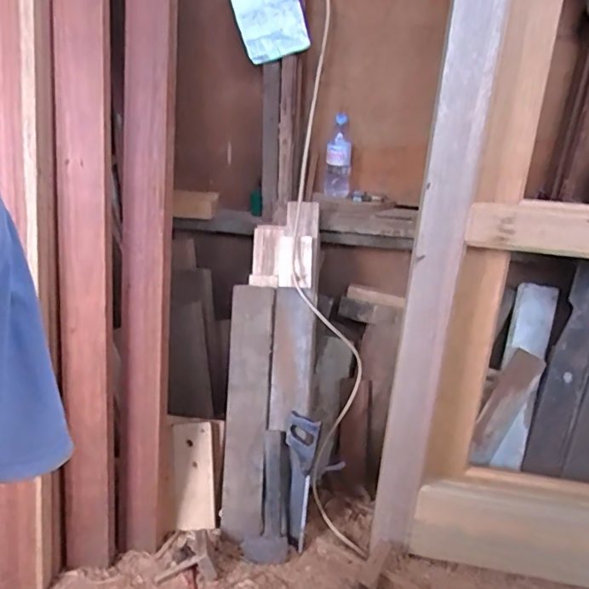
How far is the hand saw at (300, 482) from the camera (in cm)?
135.3
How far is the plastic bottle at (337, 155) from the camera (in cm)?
151.2
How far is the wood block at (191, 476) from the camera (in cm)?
140.9
